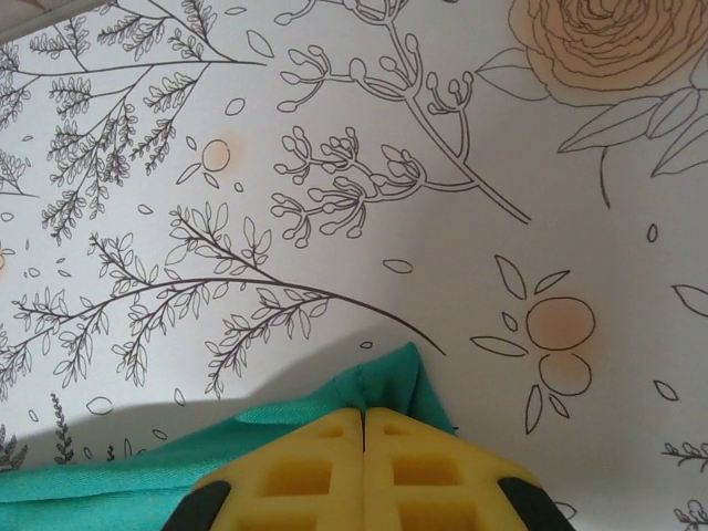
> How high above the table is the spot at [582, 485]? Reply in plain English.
It's 0.0 inches up.
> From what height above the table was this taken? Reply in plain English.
The camera is at 3.7 inches.
